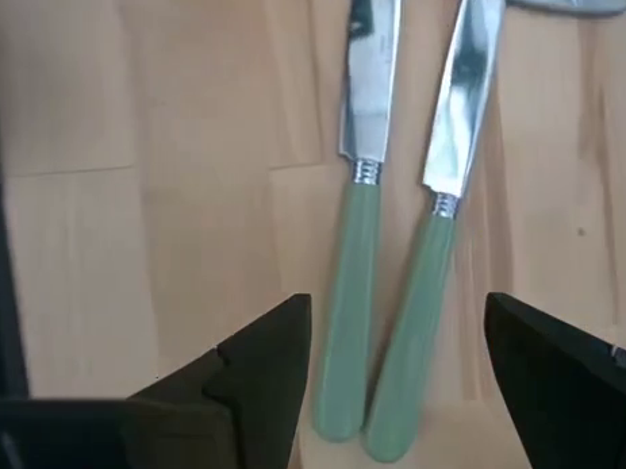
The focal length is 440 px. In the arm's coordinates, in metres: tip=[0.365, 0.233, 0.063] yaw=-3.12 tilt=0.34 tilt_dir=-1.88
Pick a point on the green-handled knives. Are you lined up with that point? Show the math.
Green-handled knives: pixel (413, 327)
Where the gripper would land: (370, 279)
Error right in the image ≈ 0.016 m
Error up in the image ≈ -0.018 m
Image right, in the arm's axes = (cos(yaw), sin(yaw)) = (cos(-3.12), sin(-3.12)) = (-1.000, -0.022)
Image up, in the arm's axes = (-sin(yaw), cos(yaw)) = (0.022, -1.000)
Move = error right × image right + error up × image up = 0.016 × (-1.000, -0.022) + (-0.018) × (0.022, -1.000) = (-0.016, 0.018) m
Goal = tip + move = (0.365, 0.233) + (-0.016, 0.018) = (0.349, 0.251) m
Distance to move = √((-0.016)² + 0.018²) = 0.024 m
Lined up (within 0.02 m)? 0.024 ≥ 0.02, so no
